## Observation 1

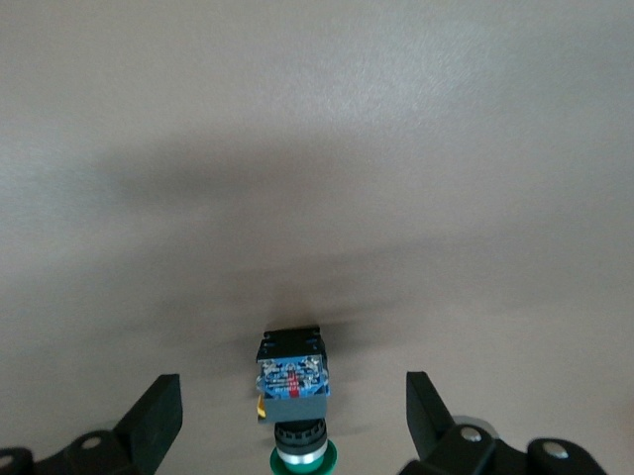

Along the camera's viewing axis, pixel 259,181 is 19.1 centimetres out.
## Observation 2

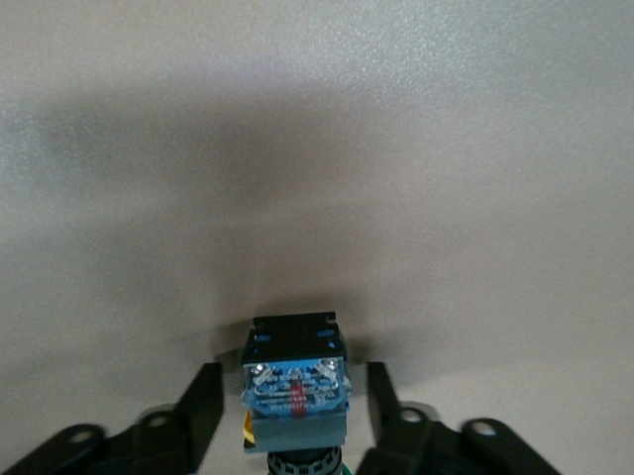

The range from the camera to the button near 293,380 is 12.0 centimetres.
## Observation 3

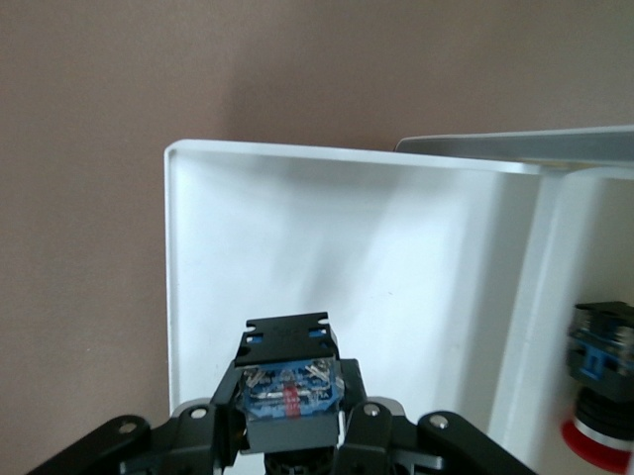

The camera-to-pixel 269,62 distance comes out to 26.5 centimetres.
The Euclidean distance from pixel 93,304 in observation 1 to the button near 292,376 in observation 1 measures 11.6 centimetres.
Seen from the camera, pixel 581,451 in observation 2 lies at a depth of 17.8 centimetres.
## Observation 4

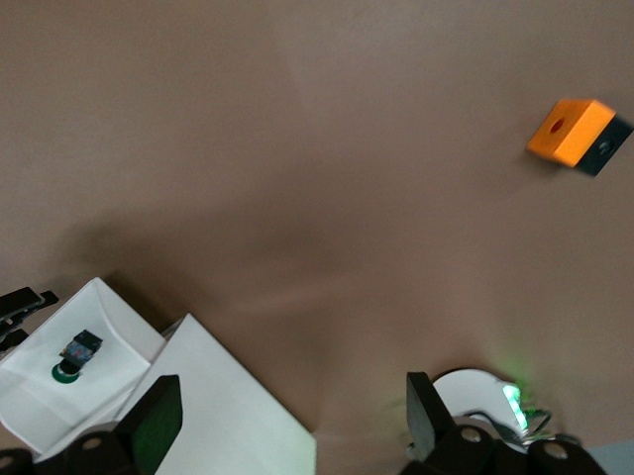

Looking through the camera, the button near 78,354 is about 57.3 centimetres away.
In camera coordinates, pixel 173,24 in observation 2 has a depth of 11.1 centimetres.
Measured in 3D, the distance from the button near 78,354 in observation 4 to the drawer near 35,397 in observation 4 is 13.2 centimetres.
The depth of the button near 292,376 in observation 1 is 19.0 centimetres.
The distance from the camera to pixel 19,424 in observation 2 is 15.7 centimetres.
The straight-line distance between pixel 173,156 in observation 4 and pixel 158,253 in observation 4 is 16.1 centimetres.
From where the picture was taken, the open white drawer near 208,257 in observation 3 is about 20.4 centimetres away.
